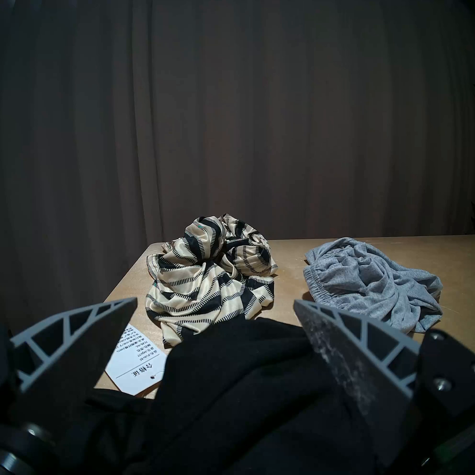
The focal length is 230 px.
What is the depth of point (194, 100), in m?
0.928
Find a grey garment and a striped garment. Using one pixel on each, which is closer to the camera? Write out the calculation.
Grey garment: at (349, 276), depth ≈ 23.9 cm
Striped garment: at (210, 276), depth ≈ 28.1 cm
Compare the depths: 23.9 < 28.1
Answer: grey garment
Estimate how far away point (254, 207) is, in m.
1.064
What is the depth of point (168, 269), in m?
0.281
